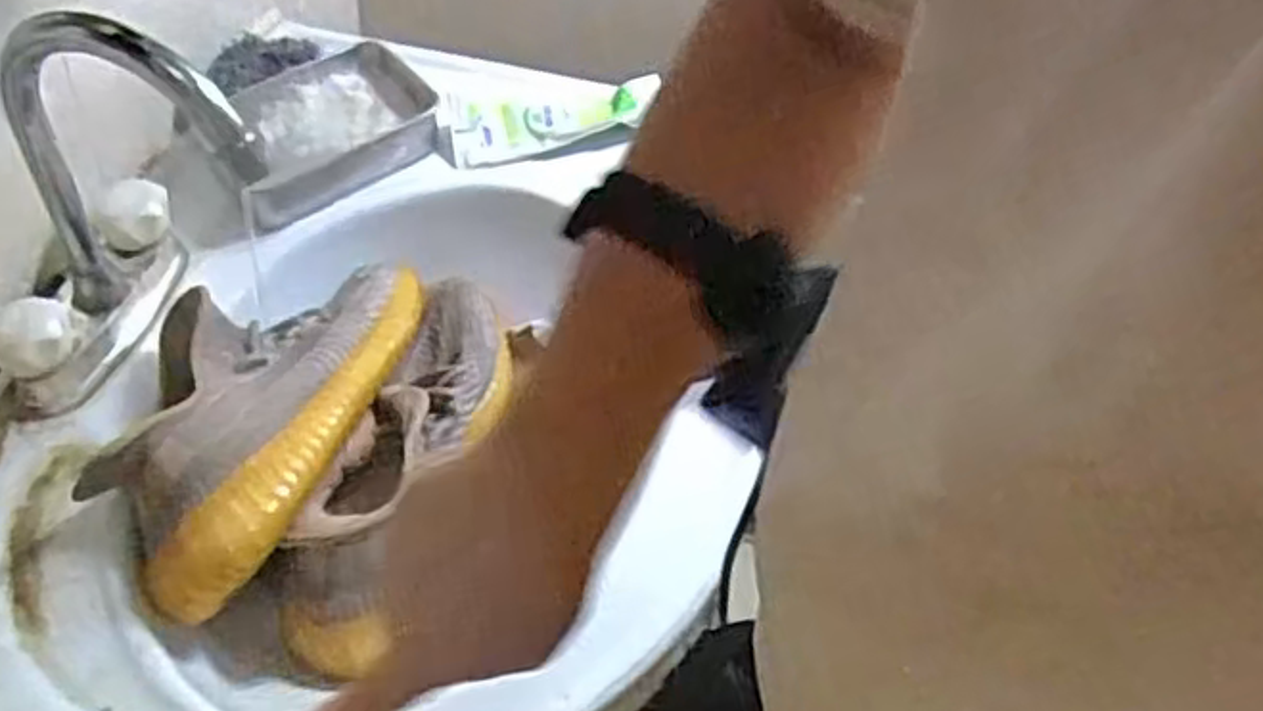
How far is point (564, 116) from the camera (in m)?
0.771
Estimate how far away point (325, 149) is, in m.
0.761
